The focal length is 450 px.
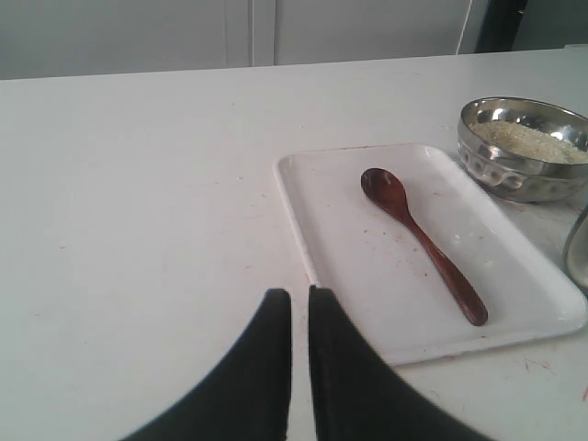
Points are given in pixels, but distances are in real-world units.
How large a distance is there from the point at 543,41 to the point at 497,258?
0.934 meters

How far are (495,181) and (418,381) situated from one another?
0.251 metres

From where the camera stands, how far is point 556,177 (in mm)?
450

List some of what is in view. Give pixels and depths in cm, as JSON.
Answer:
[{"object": "dark wooden spoon", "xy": [421, 240], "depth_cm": 43.0}, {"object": "white tray", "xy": [340, 238], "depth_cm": 43.2}, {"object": "steel bowl", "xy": [514, 174], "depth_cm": 46.1}]

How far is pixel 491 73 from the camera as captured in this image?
78.0 centimetres

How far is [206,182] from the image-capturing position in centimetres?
49.2

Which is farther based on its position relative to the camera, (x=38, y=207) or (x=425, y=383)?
(x=38, y=207)

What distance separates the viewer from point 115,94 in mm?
644

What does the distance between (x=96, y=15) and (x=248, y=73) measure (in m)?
0.303

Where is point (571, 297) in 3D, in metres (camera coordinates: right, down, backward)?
(0.237, 0.082, -0.388)

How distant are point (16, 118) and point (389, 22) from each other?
71.4 cm

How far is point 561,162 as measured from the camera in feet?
1.613

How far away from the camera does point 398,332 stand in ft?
1.159

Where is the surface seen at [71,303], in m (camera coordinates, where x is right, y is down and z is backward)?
(-0.175, 0.082, -0.361)

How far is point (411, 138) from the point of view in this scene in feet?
1.937

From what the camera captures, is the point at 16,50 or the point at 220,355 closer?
the point at 220,355

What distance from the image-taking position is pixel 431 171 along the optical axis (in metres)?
0.530

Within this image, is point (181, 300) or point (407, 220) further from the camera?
point (407, 220)
